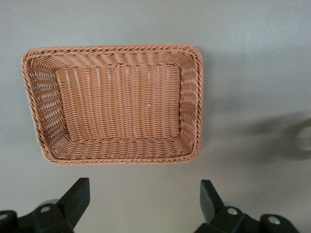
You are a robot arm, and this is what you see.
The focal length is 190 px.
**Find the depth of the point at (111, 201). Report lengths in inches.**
Approx. 20.5in.

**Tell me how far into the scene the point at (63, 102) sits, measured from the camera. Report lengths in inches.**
Approx. 16.9in.

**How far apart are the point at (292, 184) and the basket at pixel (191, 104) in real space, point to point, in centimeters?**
Approx. 38.0cm.

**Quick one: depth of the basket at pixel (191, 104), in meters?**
Approx. 0.395m.

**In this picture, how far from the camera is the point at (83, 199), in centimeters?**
Approx. 13.9cm.

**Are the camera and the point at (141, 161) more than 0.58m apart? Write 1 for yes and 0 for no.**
0

